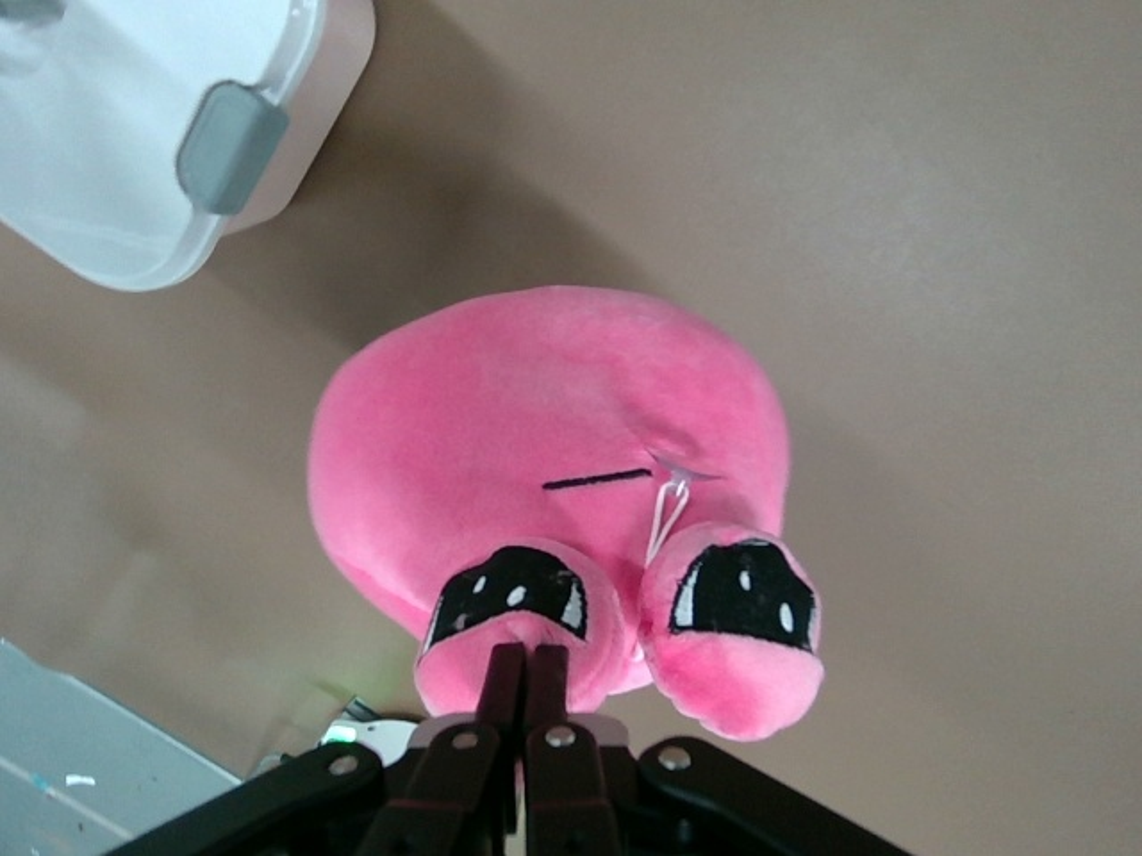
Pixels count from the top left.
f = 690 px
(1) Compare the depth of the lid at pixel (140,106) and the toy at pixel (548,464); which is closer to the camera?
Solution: The toy.
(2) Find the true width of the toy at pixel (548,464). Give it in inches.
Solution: About 6.3 in.
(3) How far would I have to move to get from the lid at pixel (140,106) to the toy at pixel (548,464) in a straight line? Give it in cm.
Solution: About 29.8 cm.
